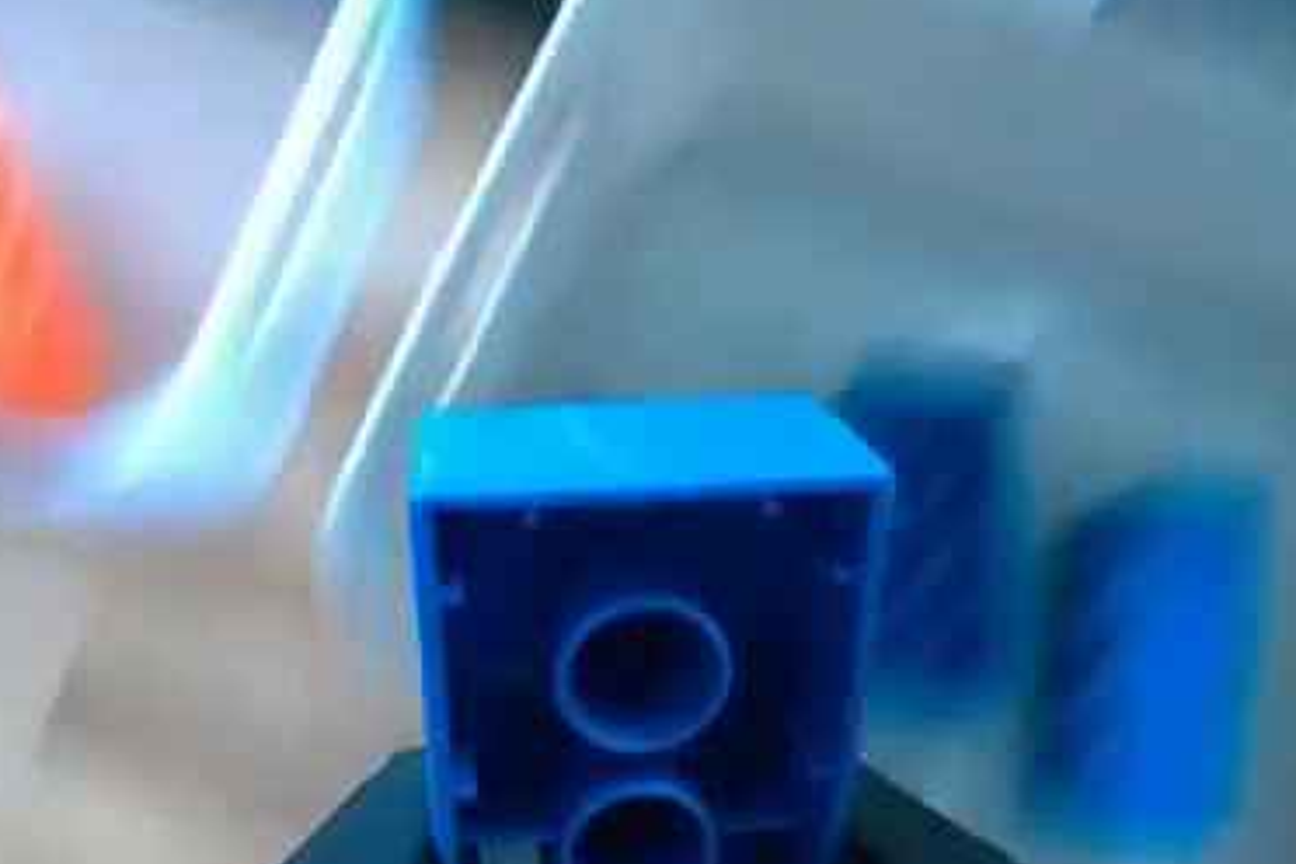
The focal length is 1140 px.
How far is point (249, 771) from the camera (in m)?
0.245
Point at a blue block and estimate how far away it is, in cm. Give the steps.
Location: (642, 757)
Edges: (430, 787), (848, 773)
Span in the image = √((848 − 430)² + (787 − 773)²) = 418 px
Physical span ≈ 2.9 cm
Distance from the camera = focal length × physical span ÷ span in the image = 1140 × 2.9 ÷ 418 = 7.9 cm
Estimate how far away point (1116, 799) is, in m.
0.202
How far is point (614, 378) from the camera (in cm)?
24.9
